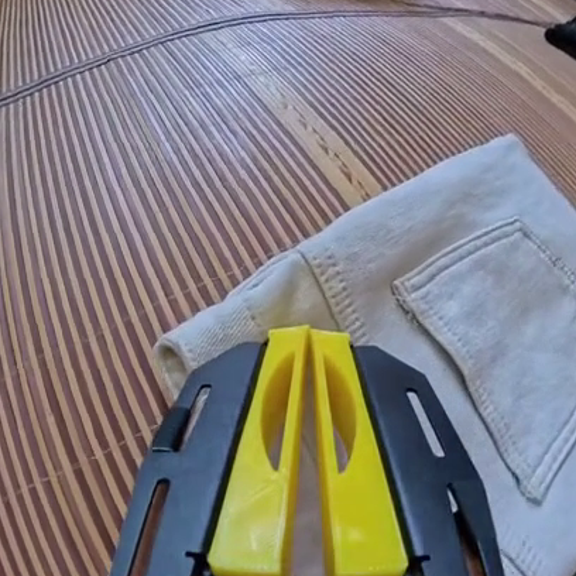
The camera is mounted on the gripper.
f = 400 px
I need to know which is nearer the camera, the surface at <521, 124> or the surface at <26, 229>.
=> The surface at <26, 229>.
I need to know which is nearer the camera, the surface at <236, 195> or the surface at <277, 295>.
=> The surface at <277, 295>.
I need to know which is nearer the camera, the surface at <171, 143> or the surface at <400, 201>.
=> The surface at <400, 201>.
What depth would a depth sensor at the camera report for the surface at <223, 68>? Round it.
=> ~55 centimeters.
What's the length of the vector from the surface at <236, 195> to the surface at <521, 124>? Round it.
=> ~50 centimeters.
